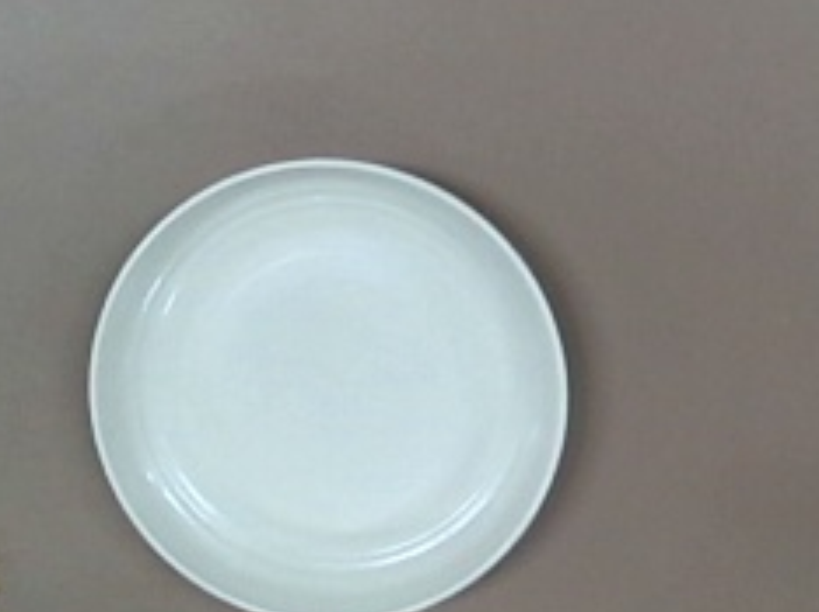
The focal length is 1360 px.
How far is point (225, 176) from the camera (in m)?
0.574
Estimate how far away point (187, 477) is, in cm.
58.7
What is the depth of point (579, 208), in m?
0.572
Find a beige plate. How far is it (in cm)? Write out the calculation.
Position in the image: (330, 396)
Endpoints: (89, 395), (568, 395)
Apparent size = 568 - 89 = 479 px
True size ≈ 20.0 cm
Depth = focal length · true size / apparent size = 1360 · 20.0 / 479 = 56.8 cm
